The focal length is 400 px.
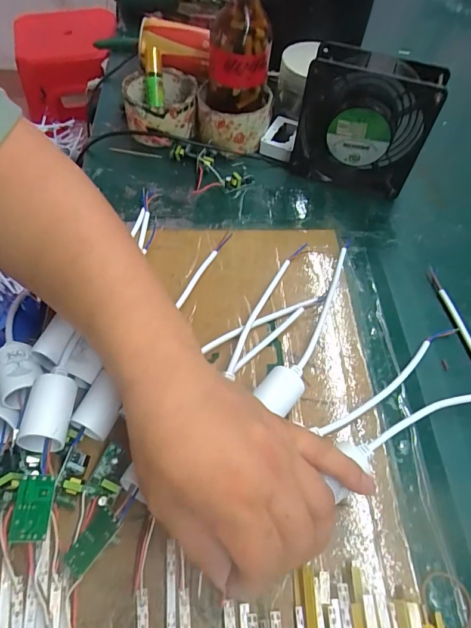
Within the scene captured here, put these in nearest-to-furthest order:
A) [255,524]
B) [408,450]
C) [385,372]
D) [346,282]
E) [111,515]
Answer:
[255,524], [111,515], [408,450], [385,372], [346,282]

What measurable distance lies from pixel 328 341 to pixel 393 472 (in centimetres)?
10.7

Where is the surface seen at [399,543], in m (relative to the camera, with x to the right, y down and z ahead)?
(0.105, 0.146, 0.256)

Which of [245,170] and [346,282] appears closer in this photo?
[346,282]

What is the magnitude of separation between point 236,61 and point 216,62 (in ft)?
0.09

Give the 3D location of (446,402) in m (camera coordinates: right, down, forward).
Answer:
(0.154, 0.064, 0.292)

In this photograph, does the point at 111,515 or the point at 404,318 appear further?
the point at 404,318

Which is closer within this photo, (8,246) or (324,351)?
(8,246)

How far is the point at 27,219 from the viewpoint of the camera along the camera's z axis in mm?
257

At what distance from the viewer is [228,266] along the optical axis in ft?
1.22

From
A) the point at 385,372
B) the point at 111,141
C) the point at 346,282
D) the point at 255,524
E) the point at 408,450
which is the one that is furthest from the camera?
the point at 111,141

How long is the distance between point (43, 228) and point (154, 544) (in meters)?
0.21

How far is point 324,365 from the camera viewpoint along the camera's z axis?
0.32 metres

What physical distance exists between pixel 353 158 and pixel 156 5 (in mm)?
406

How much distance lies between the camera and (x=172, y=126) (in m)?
0.44

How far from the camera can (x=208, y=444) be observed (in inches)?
7.80

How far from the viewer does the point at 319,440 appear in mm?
240

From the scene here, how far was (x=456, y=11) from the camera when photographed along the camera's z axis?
797 mm

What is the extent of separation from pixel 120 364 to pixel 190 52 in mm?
395

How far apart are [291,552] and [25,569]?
0.16 m

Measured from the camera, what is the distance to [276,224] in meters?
0.41

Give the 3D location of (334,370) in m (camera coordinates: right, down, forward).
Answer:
(0.079, 0.045, 0.319)

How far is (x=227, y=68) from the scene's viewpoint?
389 millimetres
